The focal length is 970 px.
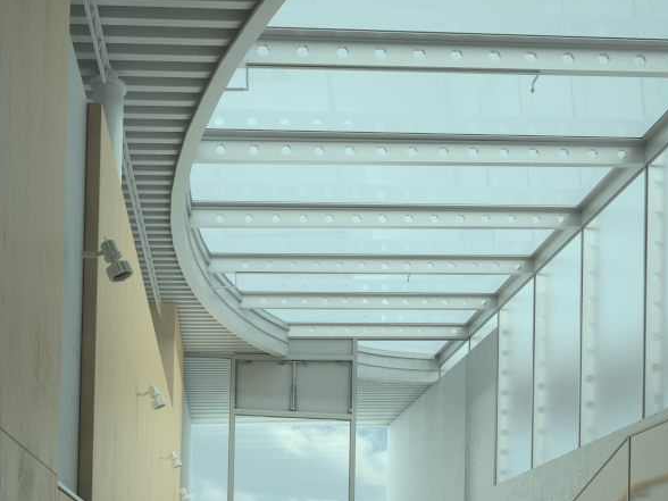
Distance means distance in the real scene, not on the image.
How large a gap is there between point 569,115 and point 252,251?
4688 mm

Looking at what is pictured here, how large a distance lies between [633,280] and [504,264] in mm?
3395

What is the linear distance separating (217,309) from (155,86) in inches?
232

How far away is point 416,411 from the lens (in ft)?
53.1

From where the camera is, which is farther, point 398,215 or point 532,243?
point 532,243

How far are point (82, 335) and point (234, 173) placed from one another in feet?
18.7

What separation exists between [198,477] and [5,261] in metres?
12.9

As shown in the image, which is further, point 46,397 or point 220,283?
point 220,283

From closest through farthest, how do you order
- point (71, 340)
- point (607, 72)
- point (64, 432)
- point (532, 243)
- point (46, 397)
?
point (46, 397) < point (64, 432) < point (71, 340) < point (607, 72) < point (532, 243)

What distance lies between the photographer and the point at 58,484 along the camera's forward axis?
156 inches

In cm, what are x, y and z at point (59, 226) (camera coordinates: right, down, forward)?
(-108, -8, 408)

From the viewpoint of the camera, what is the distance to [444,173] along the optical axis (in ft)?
35.8

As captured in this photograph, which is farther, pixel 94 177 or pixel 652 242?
pixel 652 242

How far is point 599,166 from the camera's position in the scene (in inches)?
405

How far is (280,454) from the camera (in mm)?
15656

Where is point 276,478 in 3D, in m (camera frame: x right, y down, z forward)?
(-0.95, 3.54, 15.52)

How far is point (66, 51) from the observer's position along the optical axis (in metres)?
4.38

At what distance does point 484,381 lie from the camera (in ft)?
50.3

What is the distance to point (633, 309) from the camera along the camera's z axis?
1010 cm

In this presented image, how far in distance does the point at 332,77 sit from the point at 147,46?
194 centimetres

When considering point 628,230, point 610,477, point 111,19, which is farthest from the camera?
point 628,230

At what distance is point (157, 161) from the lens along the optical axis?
9113 mm

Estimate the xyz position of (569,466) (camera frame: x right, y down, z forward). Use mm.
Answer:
(2760, 2396, 11134)
